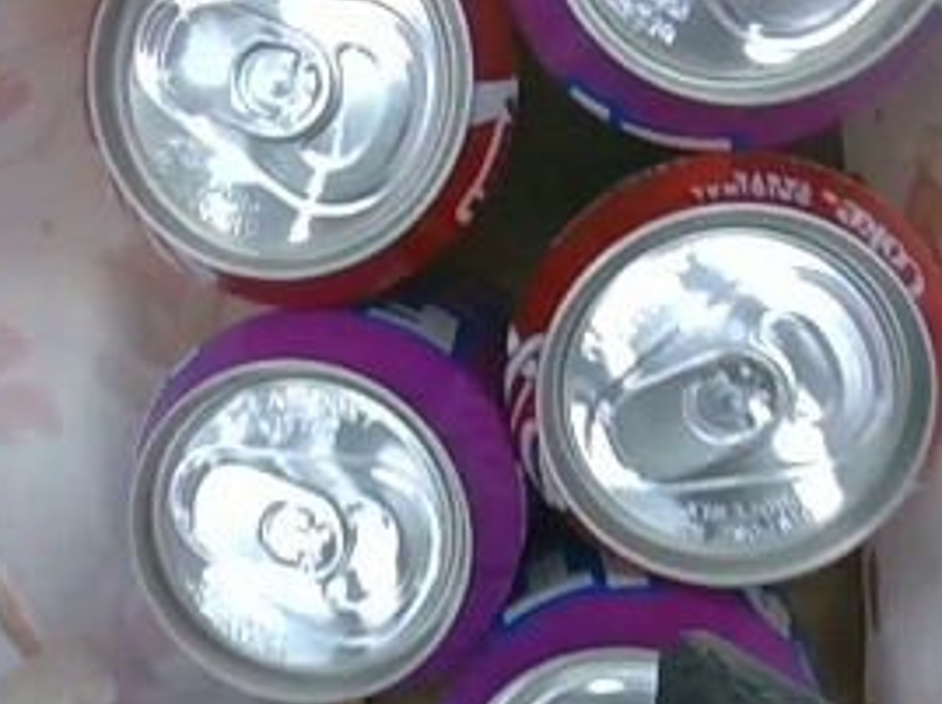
(1) I need the width of the red Coca-Cola can at [733, 334]. In inches, please. Answer in JSON.
Solution: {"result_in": 2.3}
(2) I need the width of the purple can at [330, 502]. In inches, please. Answer in JSON.
Solution: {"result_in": 2.4}
